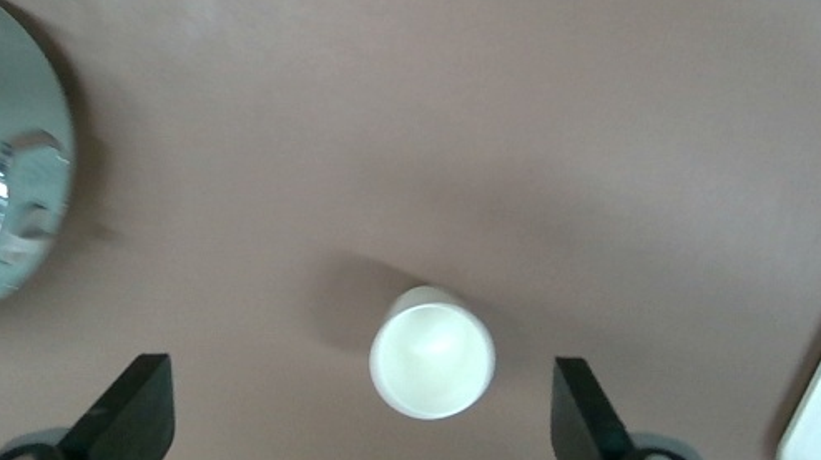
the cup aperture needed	8.1 cm
